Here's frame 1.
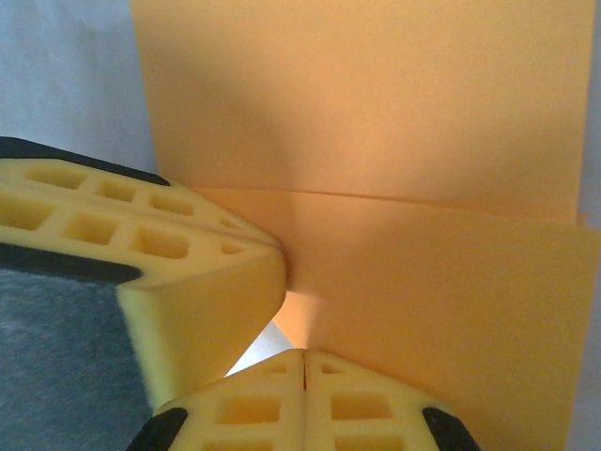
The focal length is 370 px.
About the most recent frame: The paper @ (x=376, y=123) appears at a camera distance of 70 millimeters.
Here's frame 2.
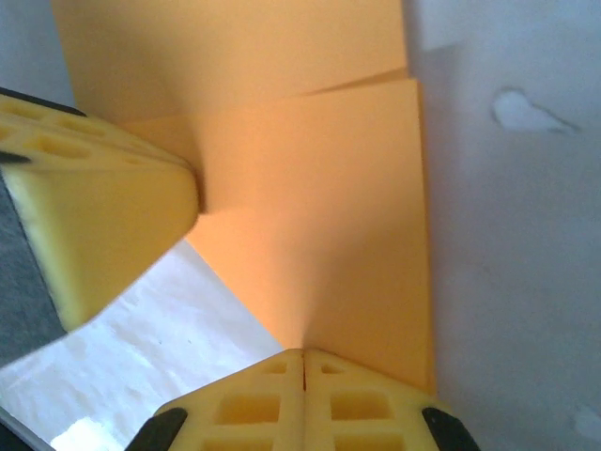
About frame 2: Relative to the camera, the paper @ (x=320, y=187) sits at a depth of 76 millimeters.
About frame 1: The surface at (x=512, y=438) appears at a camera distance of 68 millimeters.
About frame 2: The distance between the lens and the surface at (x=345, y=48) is 65 millimeters.
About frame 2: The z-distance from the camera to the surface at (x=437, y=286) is 70 millimeters.
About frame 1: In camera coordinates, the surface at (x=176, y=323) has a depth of 60 millimeters.
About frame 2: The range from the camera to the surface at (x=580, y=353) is 61 millimeters.
